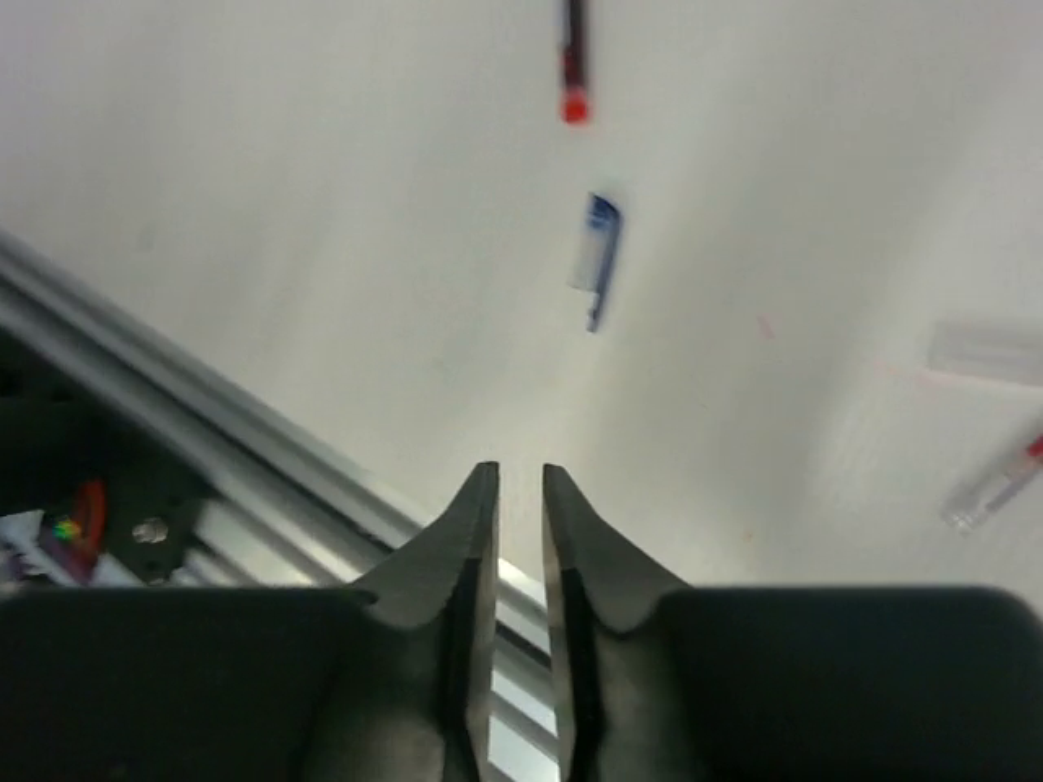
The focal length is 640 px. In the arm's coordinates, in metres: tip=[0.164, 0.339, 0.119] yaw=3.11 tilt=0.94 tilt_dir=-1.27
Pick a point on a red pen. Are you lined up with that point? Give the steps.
Red pen: at (574, 48)
Going straight down, the gripper lands at: (635, 447)
Error right in the image ≈ -0.019 m
Error up in the image ≈ 0.150 m
Image right, in the arm's axes = (cos(yaw), sin(yaw)) = (cos(3.11), sin(3.11)) = (-1.000, 0.032)
Image up, in the arm's axes = (-sin(yaw), cos(yaw)) = (-0.032, -1.000)
Move = error right × image right + error up × image up = -0.019 × (-1.000, 0.032) + 0.150 × (-0.032, -1.000) = (0.014, -0.151) m
Target = tip + move = (0.164, 0.339) + (0.014, -0.151) = (0.178, 0.188) m
Length of the move = √(0.014² + (-0.151)²) = 0.152 m
Lined up (within 0.02 m)? 0.152 ≥ 0.02, so no
